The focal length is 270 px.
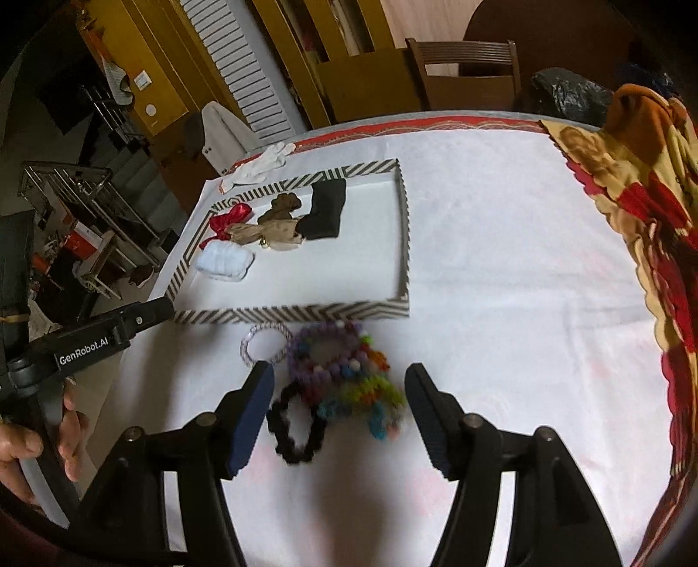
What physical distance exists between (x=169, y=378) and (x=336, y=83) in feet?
3.419

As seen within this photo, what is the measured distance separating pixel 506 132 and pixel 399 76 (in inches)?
22.40

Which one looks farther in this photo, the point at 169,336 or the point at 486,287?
the point at 169,336

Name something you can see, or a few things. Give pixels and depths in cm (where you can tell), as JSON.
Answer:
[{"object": "bracelets", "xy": [336, 371]}, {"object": "black pouch", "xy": [325, 210], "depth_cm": 31.3}]

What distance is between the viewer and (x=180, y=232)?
2086 millimetres

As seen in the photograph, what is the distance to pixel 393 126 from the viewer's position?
469mm

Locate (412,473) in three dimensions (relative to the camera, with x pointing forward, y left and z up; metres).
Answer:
(0.169, -0.058, -0.136)

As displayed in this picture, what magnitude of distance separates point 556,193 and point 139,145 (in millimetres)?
3970

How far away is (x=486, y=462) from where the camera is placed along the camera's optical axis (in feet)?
0.175

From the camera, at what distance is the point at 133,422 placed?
0.274 m

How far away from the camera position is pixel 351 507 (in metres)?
0.166

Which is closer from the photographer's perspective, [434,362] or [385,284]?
[434,362]

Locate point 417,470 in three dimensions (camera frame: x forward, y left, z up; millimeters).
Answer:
(169, -62, -133)

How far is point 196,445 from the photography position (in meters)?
0.061

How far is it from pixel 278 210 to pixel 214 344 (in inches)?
8.00

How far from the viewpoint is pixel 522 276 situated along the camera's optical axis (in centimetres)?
22.3

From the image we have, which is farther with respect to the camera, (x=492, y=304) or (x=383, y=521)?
(x=492, y=304)

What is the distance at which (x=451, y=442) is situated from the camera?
6.7cm
